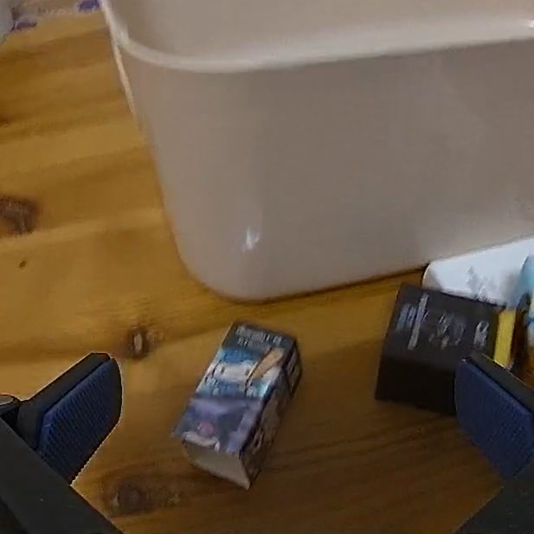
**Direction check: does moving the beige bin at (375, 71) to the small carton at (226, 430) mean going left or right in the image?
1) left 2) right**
1

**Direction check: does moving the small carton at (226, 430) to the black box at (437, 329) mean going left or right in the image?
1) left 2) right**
2

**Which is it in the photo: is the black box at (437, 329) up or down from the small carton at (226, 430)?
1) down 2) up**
2

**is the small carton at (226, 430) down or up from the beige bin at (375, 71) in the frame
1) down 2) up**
1

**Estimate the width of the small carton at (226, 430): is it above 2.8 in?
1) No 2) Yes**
1

